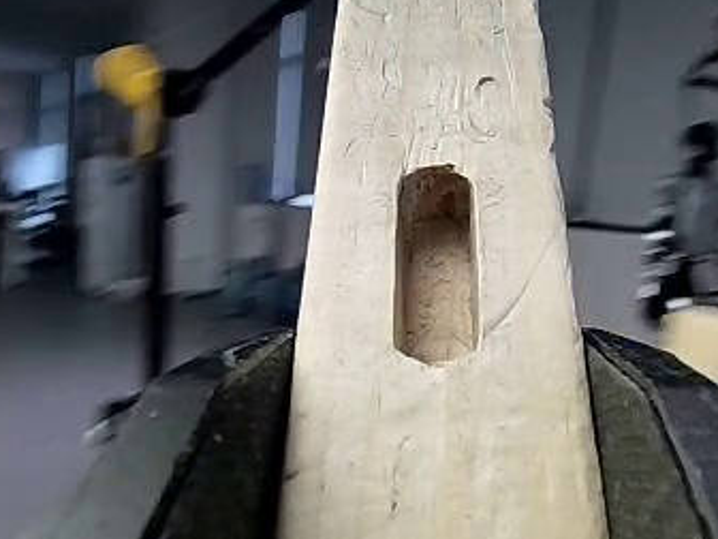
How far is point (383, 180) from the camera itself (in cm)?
9.9

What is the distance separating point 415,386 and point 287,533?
0.02 meters

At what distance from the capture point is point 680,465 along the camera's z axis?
0.189 feet

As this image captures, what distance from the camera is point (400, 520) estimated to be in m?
0.07

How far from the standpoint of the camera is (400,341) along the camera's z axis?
90mm

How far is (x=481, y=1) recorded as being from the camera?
117 millimetres

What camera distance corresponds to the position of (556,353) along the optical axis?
80 mm

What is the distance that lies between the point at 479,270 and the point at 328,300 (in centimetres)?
2.1

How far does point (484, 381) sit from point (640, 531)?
0.083 ft

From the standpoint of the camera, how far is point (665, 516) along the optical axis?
5.9cm

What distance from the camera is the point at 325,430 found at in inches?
3.18

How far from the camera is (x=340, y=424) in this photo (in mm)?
81

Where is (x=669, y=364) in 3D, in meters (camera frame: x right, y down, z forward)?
(0.037, 0.011, 0.073)

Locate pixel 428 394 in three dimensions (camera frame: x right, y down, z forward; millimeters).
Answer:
(9, 16, 81)

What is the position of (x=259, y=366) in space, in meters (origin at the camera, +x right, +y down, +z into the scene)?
(-0.012, 0.012, 0.079)

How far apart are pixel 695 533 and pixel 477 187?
0.06m
